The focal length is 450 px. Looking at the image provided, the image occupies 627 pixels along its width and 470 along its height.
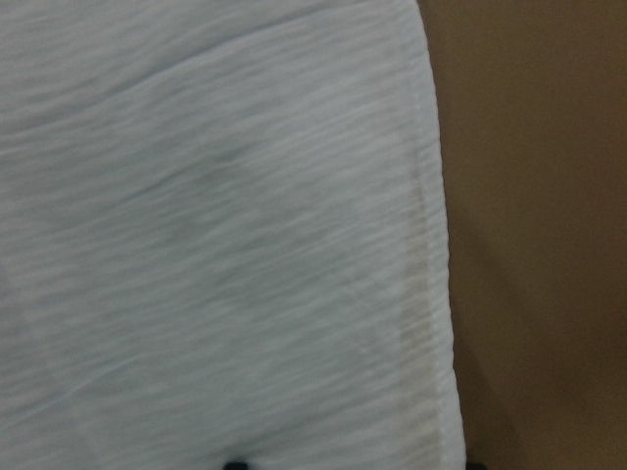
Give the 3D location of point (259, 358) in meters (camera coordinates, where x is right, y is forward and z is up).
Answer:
(-0.018, 0.144, -0.040)

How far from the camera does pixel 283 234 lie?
14.8 centimetres

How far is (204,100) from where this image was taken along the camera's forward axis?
0.151m

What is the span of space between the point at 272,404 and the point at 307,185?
0.071 meters

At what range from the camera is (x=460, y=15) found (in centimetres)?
15.4

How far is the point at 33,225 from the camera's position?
0.148m

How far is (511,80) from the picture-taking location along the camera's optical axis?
15.1 centimetres

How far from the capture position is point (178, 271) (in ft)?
0.481

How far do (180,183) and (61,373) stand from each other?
7.1 cm

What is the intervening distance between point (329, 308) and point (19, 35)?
138 millimetres

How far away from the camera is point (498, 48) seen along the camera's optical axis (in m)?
0.152

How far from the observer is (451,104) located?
0.496 feet

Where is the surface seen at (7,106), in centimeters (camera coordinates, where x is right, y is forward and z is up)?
(-10.3, 15.1, 4.3)

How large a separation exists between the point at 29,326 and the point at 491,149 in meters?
0.160

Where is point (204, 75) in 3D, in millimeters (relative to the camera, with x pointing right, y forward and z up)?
(-37, 152, 53)

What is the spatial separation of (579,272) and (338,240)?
78 millimetres

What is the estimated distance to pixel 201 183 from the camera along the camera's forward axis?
0.489 feet

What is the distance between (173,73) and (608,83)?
14.5cm
